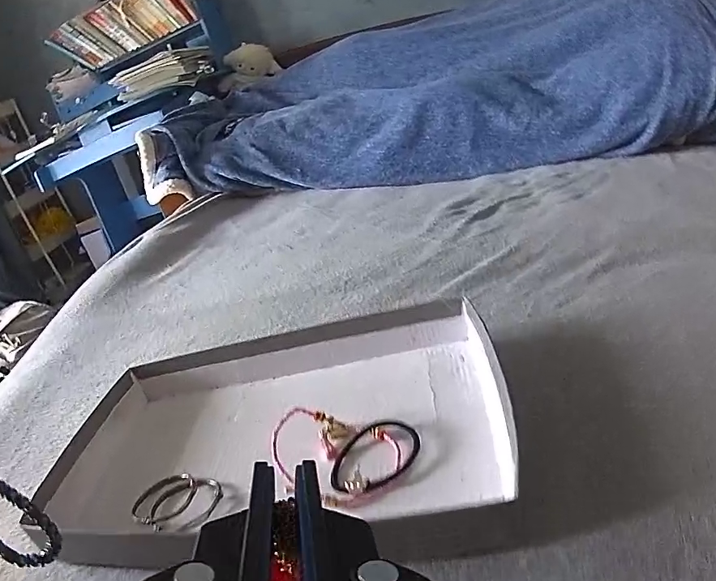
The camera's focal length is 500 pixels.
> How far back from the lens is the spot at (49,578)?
0.231 metres
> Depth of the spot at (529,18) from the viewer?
0.962 metres
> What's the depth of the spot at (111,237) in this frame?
1.852 metres
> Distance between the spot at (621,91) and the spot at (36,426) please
1.005 metres
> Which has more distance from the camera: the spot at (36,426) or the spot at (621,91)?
the spot at (621,91)
